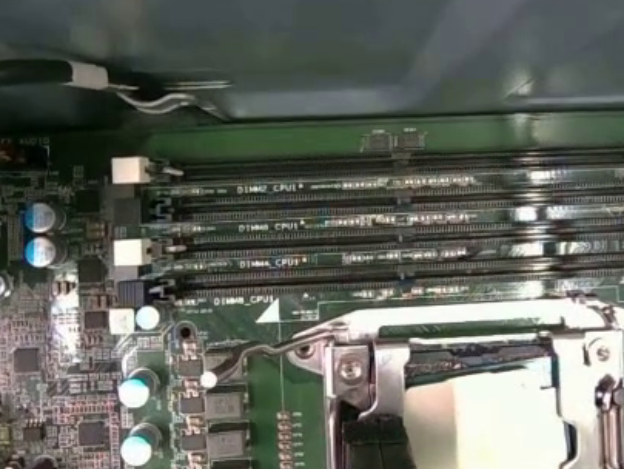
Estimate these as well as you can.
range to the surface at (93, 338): 6.7 in
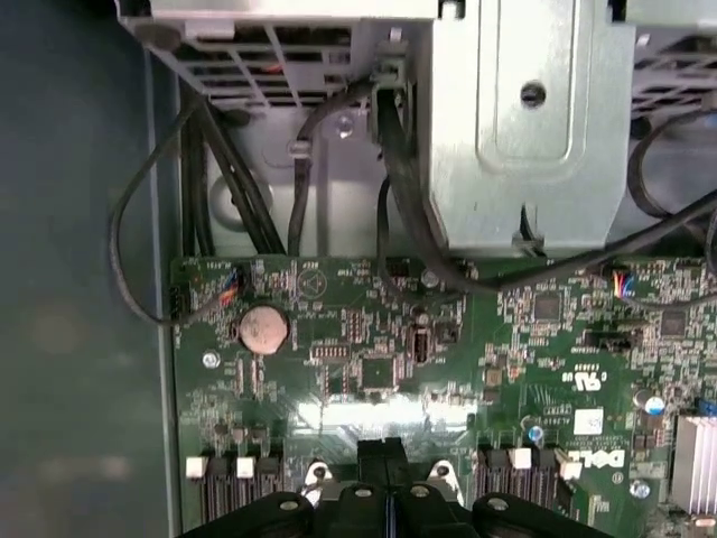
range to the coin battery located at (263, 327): 7.3 in
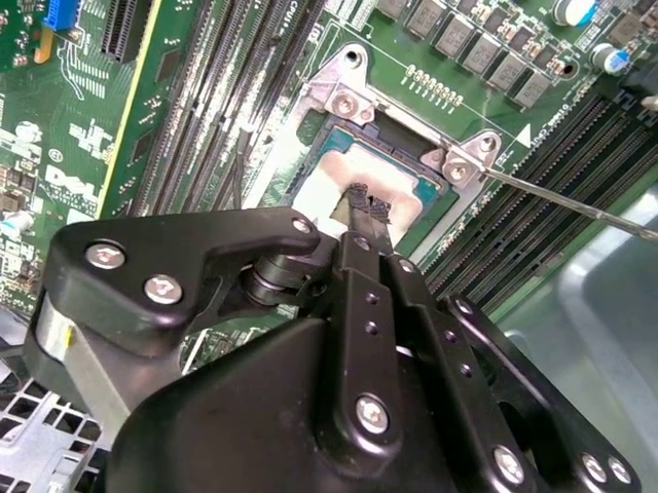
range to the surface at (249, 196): 6.3 in
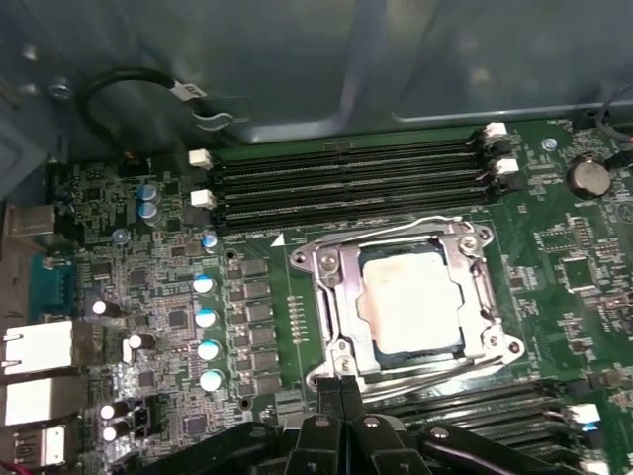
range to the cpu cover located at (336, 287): 7.1 in
